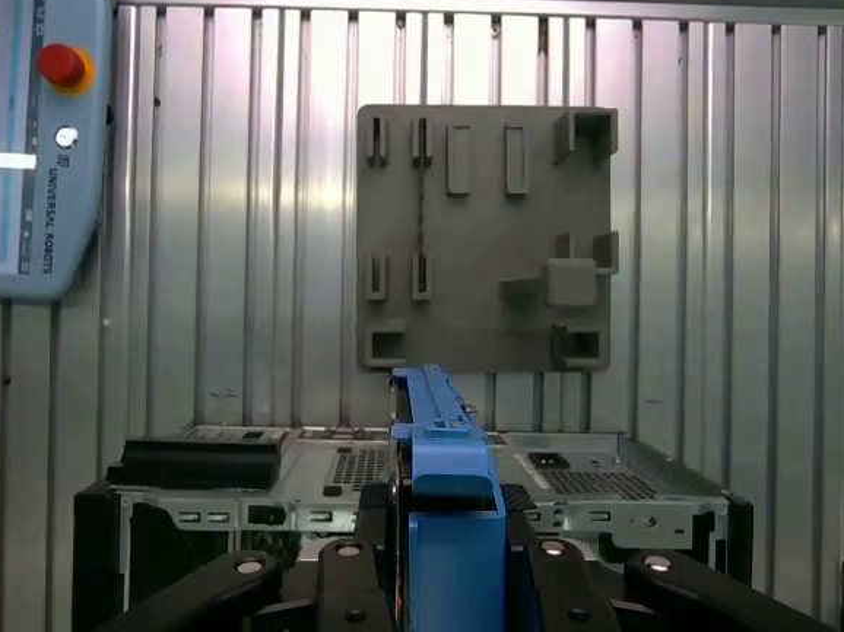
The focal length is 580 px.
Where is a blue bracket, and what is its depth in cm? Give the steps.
Location: (456, 543)
Edges: (417, 503), (502, 494)
Span in pixels = √((502 − 417)² + (503 − 494)²) = 85 px
Physical span ≈ 1.9 cm
Distance = focal length × physical span ÷ span in pixels = 580 × 1.9 ÷ 85 = 13.0 cm
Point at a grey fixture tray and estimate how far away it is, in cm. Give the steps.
Location: (488, 241)
Edges: (487, 107), (487, 371)
Span in pixels = 371 − 107 = 264 px
Physical span ≈ 21.6 cm
Distance = focal length × physical span ÷ span in pixels = 580 × 21.6 ÷ 264 = 47.5 cm
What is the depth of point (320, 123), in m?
0.480
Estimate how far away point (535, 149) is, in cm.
47.2
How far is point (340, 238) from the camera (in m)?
0.479
